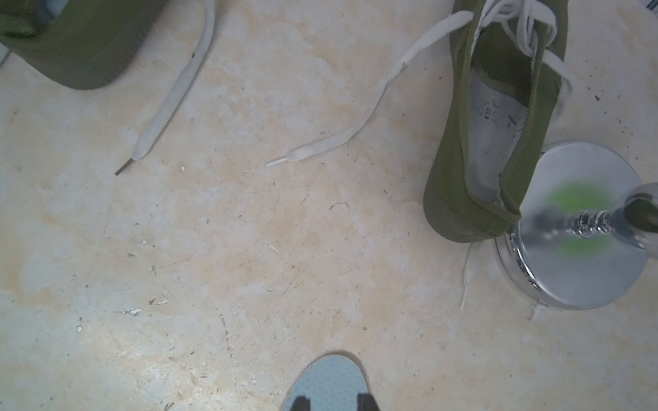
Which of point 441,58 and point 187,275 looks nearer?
point 187,275

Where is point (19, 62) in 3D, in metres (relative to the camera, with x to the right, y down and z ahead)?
(-0.245, -0.105, 0.255)

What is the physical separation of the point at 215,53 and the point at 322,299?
0.715 feet

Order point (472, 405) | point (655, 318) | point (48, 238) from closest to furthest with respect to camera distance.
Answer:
1. point (48, 238)
2. point (472, 405)
3. point (655, 318)

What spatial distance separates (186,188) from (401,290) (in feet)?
0.662

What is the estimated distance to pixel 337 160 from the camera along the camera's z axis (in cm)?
27.3

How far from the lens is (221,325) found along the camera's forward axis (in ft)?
0.819

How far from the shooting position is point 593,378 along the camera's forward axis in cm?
27.8

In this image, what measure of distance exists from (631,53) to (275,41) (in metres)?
0.357

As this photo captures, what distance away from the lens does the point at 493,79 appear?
0.810ft

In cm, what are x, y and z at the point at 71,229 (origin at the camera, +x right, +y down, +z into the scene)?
(-20.4, 1.9, 24.6)

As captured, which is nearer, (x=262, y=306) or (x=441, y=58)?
(x=262, y=306)

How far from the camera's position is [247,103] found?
0.270m

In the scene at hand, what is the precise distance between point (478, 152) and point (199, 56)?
0.255 meters

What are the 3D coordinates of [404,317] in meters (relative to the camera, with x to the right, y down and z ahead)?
(0.068, 0.095, 0.266)

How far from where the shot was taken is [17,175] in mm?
246

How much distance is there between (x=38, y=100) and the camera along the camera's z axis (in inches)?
9.96

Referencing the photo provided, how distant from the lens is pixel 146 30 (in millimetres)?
257

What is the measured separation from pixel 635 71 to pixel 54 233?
55.1 centimetres

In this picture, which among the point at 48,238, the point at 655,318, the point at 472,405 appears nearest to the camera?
the point at 48,238

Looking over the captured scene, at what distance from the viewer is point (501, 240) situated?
0.274 metres

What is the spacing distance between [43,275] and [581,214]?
44.8 centimetres
